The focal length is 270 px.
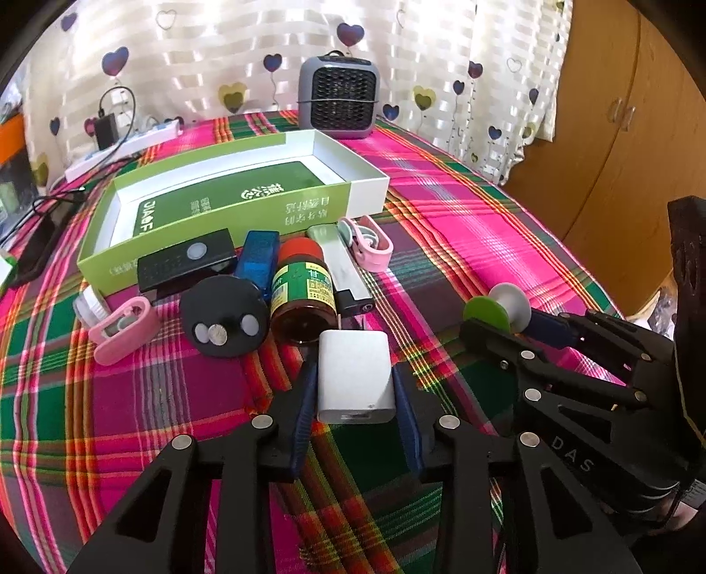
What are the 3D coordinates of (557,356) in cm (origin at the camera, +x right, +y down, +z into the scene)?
(14.6, 4.0, 15.0)

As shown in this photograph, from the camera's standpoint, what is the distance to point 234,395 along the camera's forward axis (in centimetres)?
11.3

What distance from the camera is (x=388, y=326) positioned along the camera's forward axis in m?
0.151

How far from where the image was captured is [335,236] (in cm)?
18.3

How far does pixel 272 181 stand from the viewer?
240 mm

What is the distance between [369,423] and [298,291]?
0.066m

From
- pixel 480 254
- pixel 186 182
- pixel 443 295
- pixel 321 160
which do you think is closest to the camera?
pixel 443 295

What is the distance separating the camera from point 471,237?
0.736 ft

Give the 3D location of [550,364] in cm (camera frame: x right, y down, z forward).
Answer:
(8.5, 2.8, 9.2)

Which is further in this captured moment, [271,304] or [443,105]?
[443,105]

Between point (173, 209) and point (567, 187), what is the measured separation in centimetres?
105.1

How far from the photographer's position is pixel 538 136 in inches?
25.87

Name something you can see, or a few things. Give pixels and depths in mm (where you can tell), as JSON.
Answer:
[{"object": "grey fan heater", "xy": [338, 100], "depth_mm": 298}, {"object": "open green-and-white box", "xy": [230, 217], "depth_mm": 152}, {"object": "wooden cabinet", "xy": [618, 155]}, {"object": "white charger block", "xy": [353, 367], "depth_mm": 112}, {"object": "power strip", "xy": [124, 150]}]

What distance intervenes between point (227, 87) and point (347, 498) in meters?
0.654

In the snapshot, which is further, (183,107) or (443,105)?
(443,105)

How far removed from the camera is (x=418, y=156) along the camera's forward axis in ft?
1.149

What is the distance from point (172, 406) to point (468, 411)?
147 mm

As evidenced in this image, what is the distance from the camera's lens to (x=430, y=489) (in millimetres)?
96
